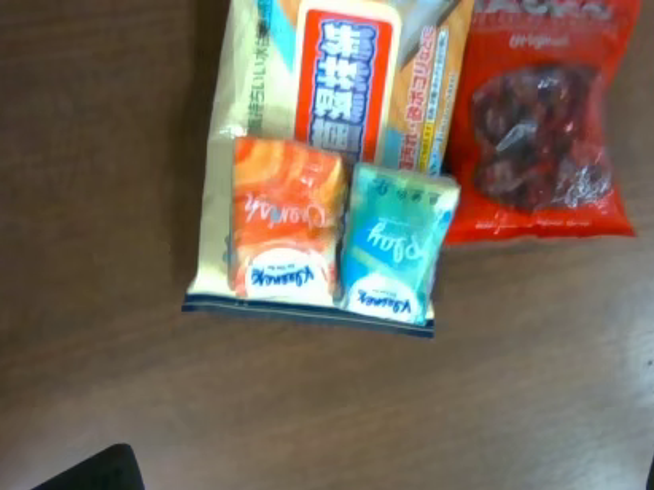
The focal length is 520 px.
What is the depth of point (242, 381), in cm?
30.1
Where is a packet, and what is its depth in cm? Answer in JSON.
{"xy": [527, 158], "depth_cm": 27.5}
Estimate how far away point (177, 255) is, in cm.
28.8
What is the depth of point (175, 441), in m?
0.300
